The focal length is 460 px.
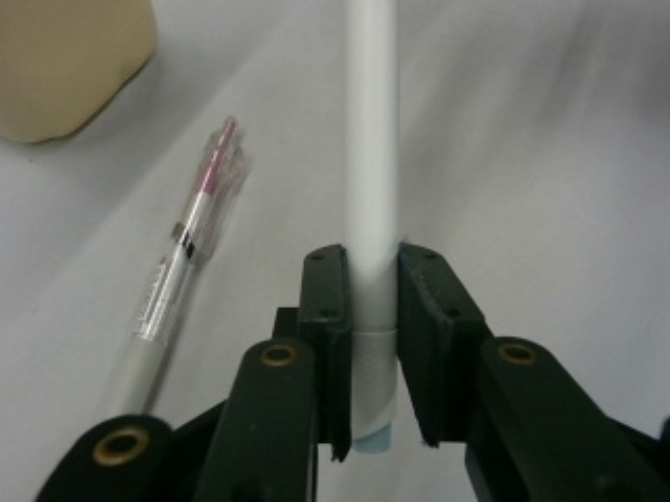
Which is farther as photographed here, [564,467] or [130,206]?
[130,206]

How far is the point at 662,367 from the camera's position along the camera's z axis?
16.8 cm

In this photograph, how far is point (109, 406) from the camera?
0.477 ft

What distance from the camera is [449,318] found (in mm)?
69

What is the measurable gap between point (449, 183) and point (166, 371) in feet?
0.44

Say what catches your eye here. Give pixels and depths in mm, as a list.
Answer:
- white marker (373, 189): 85 mm

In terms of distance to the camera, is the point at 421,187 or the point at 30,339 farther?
the point at 421,187

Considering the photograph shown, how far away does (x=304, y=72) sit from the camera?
0.705 feet

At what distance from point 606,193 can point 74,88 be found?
0.22 meters

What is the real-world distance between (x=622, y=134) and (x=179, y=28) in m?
0.22

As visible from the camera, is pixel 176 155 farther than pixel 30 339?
Yes

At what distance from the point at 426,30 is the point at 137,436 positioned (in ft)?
0.77

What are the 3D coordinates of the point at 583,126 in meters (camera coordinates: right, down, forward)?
(0.118, -0.059, 0.215)

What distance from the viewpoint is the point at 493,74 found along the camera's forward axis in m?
0.22

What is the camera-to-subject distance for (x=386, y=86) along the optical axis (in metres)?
0.08

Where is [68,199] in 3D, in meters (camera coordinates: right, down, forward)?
(-0.105, -0.020, 0.177)

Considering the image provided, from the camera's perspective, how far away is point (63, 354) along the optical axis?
0.15 metres

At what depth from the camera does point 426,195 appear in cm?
19.2
